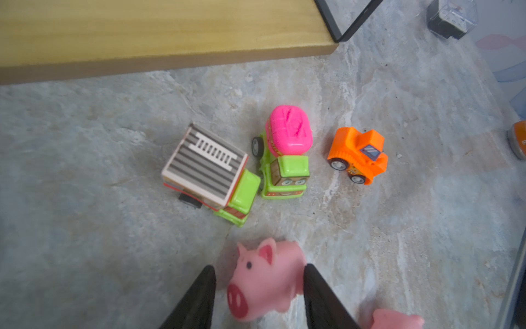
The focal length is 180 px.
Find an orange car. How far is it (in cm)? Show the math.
Location: (357, 154)
Edge pixels: (331, 145), (387, 164)
Size in pixels = sqrt((387 - 331)**2 + (164 - 145)**2) = 59 px
True size ~ 4.4 cm
Distance = focal length * true size / size in pixels = 180 * 4.4 / 59 = 13.4 cm
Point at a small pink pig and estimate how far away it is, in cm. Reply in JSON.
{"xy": [265, 283], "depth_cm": 8.8}
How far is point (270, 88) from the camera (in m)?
0.150
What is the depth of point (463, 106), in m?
0.271
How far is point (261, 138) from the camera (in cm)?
12.2
